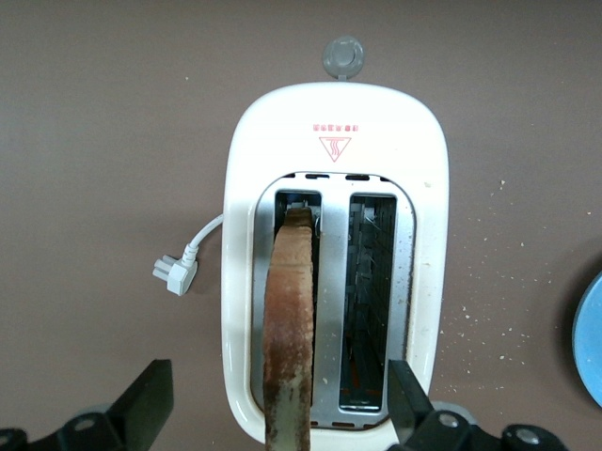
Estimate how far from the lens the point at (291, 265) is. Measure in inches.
5.9 in from the camera.

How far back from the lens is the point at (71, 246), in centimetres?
37.2 cm from the camera.

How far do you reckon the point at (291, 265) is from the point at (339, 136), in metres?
Roughly 0.080 m.

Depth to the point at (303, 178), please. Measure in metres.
It's 0.200 m away.

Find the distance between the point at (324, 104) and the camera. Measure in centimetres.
I'd say 19.2 cm.

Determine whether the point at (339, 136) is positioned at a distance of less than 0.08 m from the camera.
no

